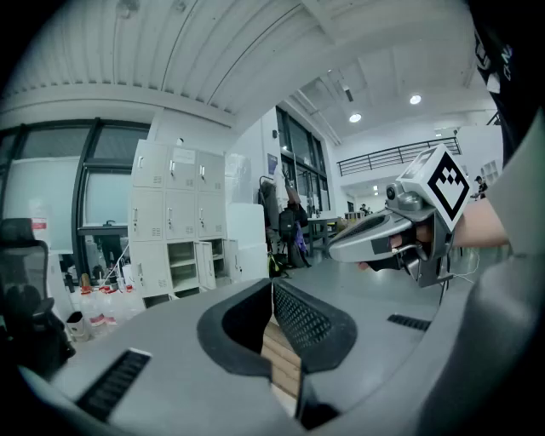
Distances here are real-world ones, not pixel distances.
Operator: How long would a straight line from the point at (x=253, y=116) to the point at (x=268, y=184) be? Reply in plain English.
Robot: I'd say 125cm.
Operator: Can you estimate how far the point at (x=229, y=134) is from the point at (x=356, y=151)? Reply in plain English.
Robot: They're about 672cm apart.
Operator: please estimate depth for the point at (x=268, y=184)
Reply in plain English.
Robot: That's 209cm.
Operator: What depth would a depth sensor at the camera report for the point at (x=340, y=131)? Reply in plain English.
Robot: 565cm or so.
